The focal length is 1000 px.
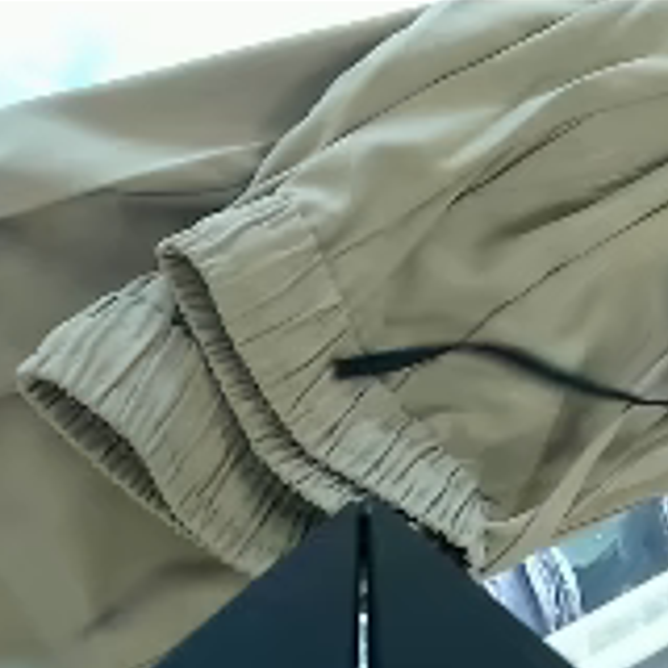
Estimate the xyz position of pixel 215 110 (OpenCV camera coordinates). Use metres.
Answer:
(-0.048, -0.091, 0.413)

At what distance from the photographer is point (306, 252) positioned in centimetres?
37.3

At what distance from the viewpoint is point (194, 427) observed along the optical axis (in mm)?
362

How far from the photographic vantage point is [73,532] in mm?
378

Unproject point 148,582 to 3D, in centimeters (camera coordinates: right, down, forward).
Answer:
(-7.0, 9.4, 37.9)

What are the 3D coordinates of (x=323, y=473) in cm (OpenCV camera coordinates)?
(-0.4, 5.2, 37.3)

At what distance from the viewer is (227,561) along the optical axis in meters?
0.37

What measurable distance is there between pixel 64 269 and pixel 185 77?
9.3 centimetres

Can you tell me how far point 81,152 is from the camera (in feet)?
1.30

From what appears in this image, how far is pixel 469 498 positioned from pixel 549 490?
37 millimetres

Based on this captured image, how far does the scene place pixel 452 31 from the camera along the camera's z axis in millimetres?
427

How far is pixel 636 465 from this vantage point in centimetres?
40.8

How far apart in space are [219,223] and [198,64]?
0.09m

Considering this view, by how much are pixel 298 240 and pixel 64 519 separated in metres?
0.14

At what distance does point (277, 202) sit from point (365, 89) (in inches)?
2.70

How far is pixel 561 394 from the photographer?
16.05 inches

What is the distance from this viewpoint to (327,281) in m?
0.38

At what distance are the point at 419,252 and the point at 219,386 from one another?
0.10 meters
